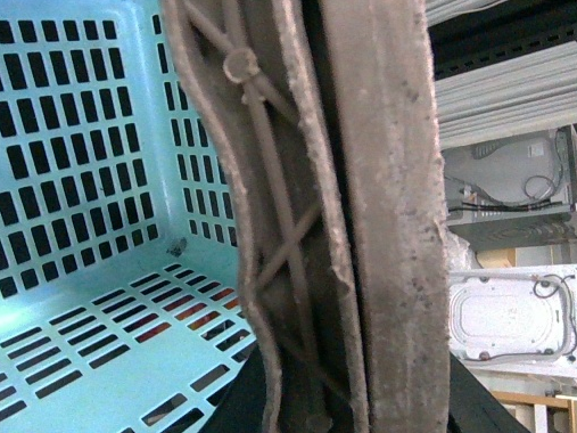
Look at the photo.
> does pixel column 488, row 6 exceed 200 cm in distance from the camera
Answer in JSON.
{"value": false}
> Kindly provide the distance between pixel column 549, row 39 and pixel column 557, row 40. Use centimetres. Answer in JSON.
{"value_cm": 1.2}
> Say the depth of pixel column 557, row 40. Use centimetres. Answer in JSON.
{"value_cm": 67.1}
